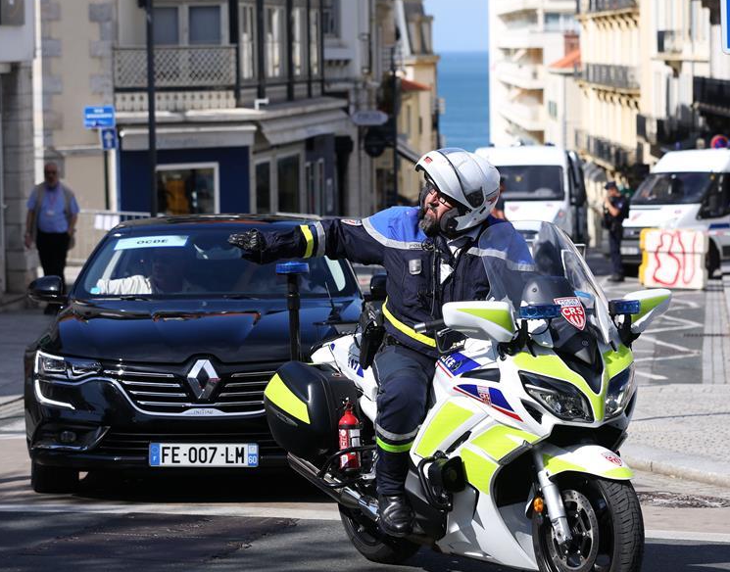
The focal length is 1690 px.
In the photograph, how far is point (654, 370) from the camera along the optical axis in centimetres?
1609

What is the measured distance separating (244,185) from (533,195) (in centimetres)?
674

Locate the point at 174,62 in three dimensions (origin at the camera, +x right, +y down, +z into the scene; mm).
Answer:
(-3966, -4671, 35185)

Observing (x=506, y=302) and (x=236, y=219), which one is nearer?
(x=506, y=302)

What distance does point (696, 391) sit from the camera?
1410 centimetres

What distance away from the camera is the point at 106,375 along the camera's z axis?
8905 millimetres

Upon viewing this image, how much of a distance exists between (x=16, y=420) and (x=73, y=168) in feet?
72.0

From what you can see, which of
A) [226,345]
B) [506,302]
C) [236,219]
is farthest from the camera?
[236,219]

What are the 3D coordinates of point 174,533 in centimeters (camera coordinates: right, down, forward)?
(-91, 118, 809)

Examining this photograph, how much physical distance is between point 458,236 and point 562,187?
26.0 m

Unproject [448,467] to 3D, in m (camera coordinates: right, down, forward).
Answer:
(0.32, 0.70, 6.47)

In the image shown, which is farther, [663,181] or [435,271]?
[663,181]

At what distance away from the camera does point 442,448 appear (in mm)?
6485

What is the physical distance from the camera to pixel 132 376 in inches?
349

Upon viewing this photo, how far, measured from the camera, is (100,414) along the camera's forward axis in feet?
29.0

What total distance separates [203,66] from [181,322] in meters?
26.6

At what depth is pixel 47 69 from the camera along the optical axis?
34595 millimetres

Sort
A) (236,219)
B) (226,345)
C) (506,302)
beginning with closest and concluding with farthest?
(506,302), (226,345), (236,219)

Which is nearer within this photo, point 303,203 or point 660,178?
point 660,178

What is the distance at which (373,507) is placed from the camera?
23.0 feet

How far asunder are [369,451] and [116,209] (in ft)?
80.5

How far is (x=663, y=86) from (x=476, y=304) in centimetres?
6765

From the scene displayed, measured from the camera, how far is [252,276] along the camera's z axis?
33.9 ft
